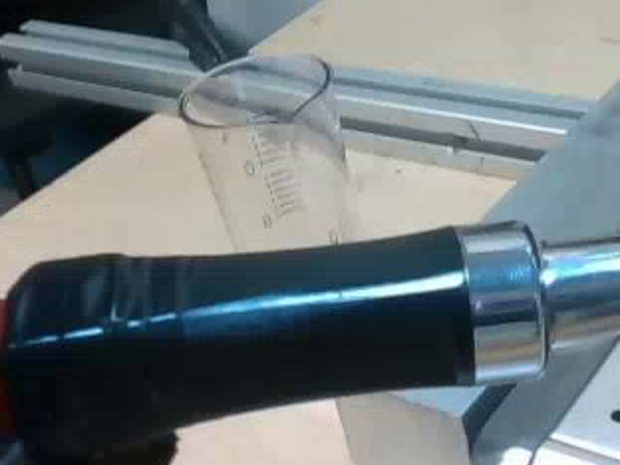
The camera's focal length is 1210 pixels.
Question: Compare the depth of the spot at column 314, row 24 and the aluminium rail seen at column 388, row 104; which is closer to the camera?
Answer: The aluminium rail seen at column 388, row 104

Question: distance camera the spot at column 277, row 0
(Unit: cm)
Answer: 165.3 centimetres

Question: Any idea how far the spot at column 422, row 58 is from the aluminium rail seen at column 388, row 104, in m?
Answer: 0.102 metres

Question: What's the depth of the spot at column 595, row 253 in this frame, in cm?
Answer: 19.0 centimetres

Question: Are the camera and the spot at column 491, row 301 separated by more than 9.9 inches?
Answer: No

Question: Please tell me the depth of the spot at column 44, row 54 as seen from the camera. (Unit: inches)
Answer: 28.4 inches

